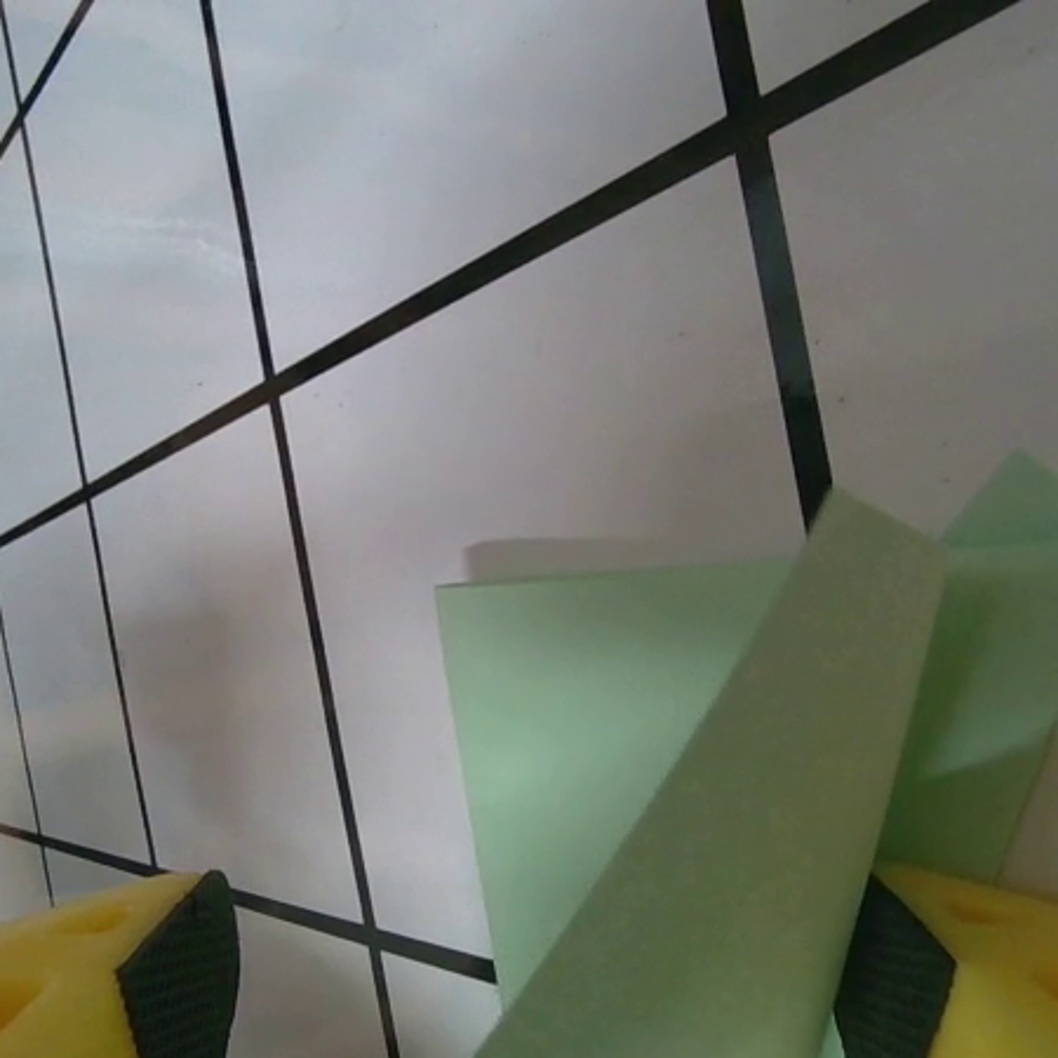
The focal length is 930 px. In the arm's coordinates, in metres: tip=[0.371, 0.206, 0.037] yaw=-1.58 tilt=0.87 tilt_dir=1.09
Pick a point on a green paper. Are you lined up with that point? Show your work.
Green paper: at (678, 1005)
Where the gripper would land if lowered vertically: (691, 841)
Gap right in the image ≈ 0.018 m
Gap up in the image ≈ -0.003 m
Image right, in the arm's axes = (cos(yaw), sin(yaw)) = (cos(-1.58), sin(-1.58)) = (-0.009, -1.000)
Image up, in the arm's axes = (-sin(yaw), cos(yaw)) = (1.000, -0.009)
Move = gap right · image right + gap up · image up = 0.018 · (-0.009, -1.000) + (-0.003) · (1.000, -0.009) = (-0.003, -0.018) m
New position = tip + move = (0.371, 0.206) + (-0.003, -0.018) = (0.368, 0.188) m
Distance to move = √((-0.003)² + (-0.018)²) = 0.018 m
Lined up (within 0.02 m)? 0.018 < 0.02, so yes
